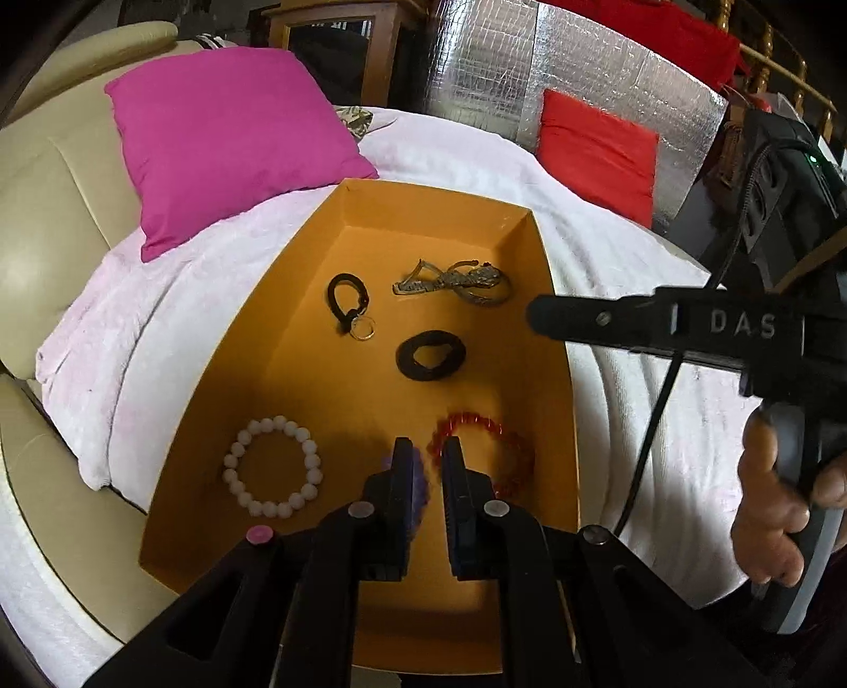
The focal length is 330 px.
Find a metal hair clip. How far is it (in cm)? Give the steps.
Location: (486, 275)
Opposite edges: (410, 274), (511, 287)
Size in pixels = sqrt((511 - 410)^2 + (287 - 274)^2) = 102 px
Actual size ≈ 9.7 cm
Distance = focal length * actual size / size in pixels = 330 * 9.7 / 102 = 31.4 cm
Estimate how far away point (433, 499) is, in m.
0.177
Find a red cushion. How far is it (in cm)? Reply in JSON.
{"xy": [598, 154], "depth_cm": 69.4}
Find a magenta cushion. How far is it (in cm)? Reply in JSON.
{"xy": [225, 130], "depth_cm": 28.6}
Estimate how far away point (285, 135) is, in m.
0.351
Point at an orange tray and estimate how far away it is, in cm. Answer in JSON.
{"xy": [284, 359], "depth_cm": 22.3}
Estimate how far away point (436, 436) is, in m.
0.201
